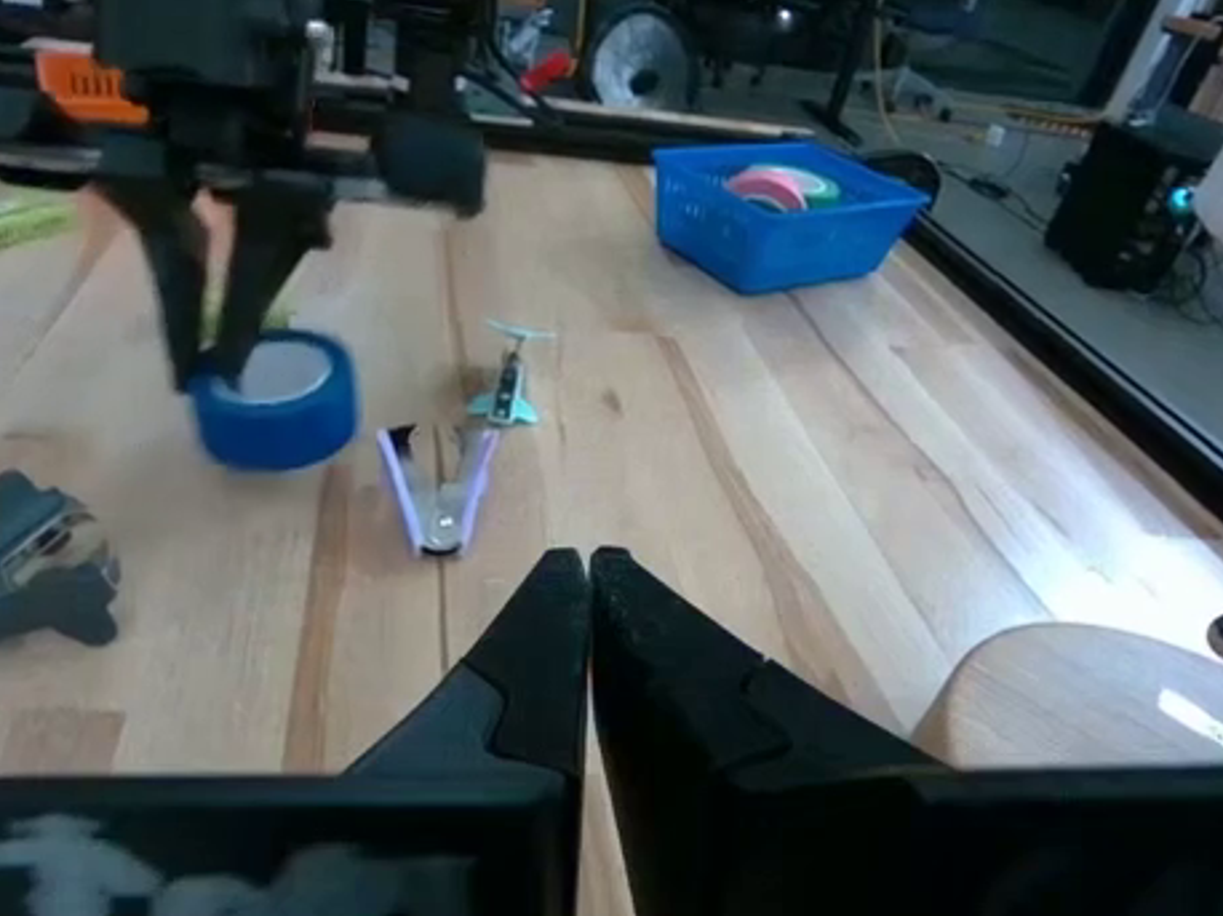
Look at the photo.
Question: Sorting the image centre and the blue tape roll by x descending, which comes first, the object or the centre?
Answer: the centre

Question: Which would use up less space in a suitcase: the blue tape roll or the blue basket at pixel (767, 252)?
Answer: the blue tape roll

